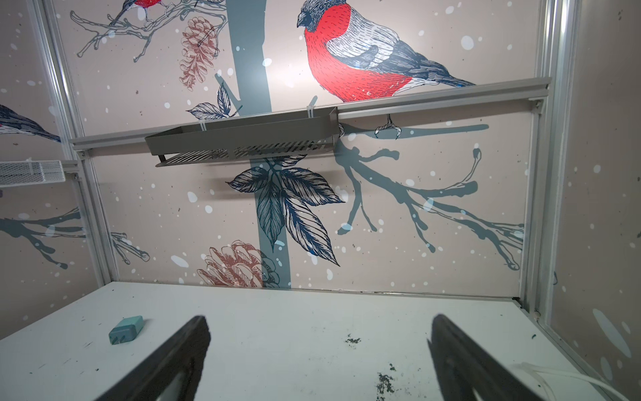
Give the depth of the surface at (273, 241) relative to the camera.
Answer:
63.6 cm
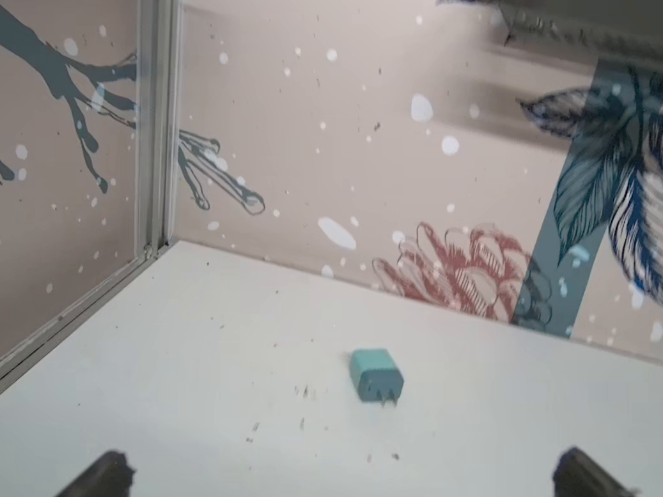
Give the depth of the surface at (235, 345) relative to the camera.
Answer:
46.0 cm
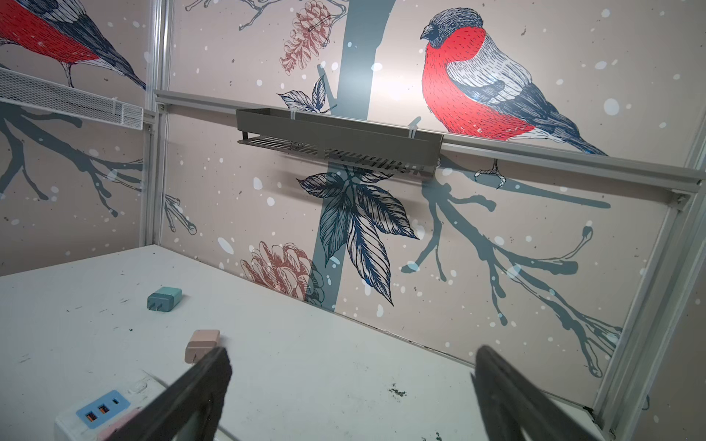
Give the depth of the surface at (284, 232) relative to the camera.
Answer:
67.5 cm
